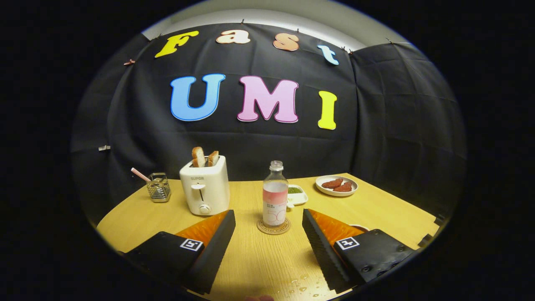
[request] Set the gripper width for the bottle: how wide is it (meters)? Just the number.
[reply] 0.054
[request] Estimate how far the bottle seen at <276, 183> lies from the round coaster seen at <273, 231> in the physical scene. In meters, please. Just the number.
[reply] 0.154
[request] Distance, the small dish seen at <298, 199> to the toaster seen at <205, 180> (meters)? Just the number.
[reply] 0.321
